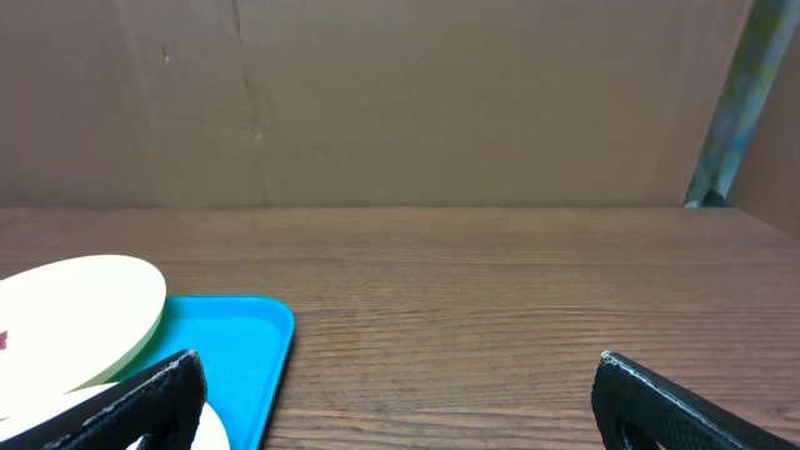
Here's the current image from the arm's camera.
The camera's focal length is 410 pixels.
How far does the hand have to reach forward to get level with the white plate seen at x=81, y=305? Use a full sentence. Along the tool axis, the white plate seen at x=81, y=305 sits beyond the tool tip by 0.245 m.
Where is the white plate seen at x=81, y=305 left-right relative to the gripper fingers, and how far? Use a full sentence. The arm's lateral step to align the jaws with the white plate seen at x=81, y=305 is 0.304 m left.
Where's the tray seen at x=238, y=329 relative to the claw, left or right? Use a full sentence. In the photo, the tray seen at x=238, y=329 is found to the left of the gripper.
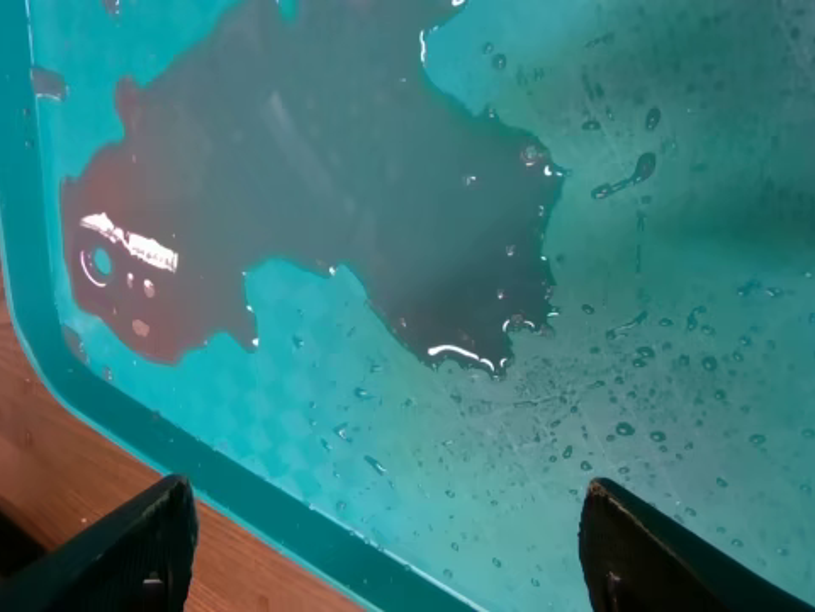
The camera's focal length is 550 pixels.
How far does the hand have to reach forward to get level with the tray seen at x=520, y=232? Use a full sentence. Along the tool axis, the tray seen at x=520, y=232 sits beyond the tool tip by 0.071 m.
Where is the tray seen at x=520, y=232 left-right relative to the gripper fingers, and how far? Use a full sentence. The arm's lateral step to align the jaws with the tray seen at x=520, y=232 is 0.036 m right.
